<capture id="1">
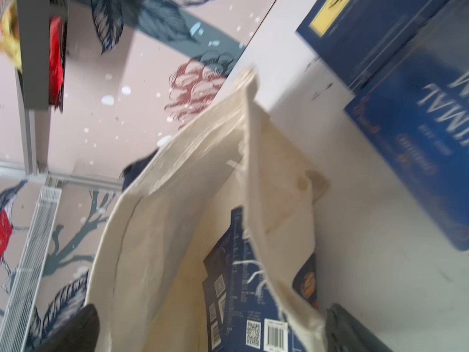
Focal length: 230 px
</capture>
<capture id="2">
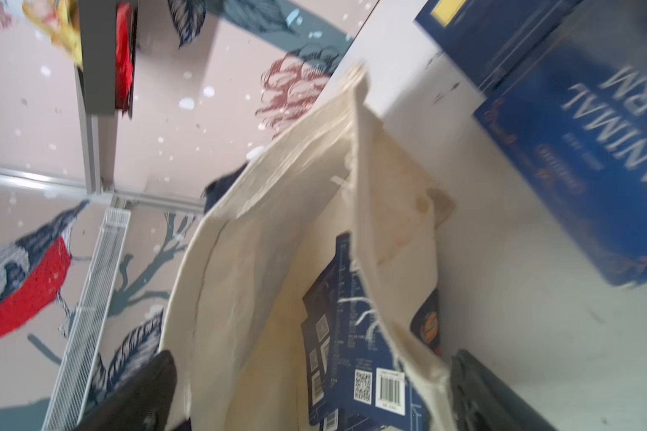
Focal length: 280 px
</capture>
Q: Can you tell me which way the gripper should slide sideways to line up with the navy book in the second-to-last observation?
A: right
